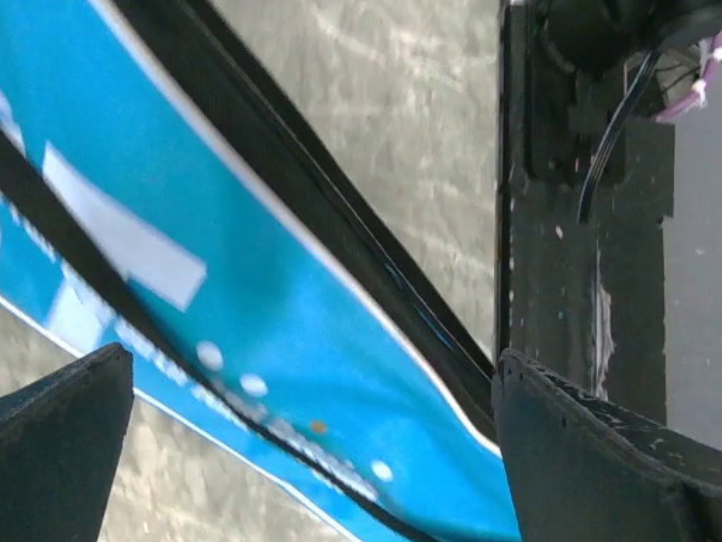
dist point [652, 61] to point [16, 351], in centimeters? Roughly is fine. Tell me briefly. A string stretched from point [652, 61] to point [16, 351] would measure 38 centimeters.
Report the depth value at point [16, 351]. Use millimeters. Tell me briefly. From the viewpoint of this photo, point [16, 351] is 312 millimeters away.
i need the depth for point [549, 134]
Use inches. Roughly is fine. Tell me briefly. Looking through the camera, point [549, 134] is about 16 inches away.
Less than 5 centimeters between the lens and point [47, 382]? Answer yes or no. no
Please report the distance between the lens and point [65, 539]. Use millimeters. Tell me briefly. Point [65, 539] is at a depth of 107 millimeters.
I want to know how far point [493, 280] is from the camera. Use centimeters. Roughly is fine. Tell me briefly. The range from the camera to point [493, 280] is 39 centimeters.
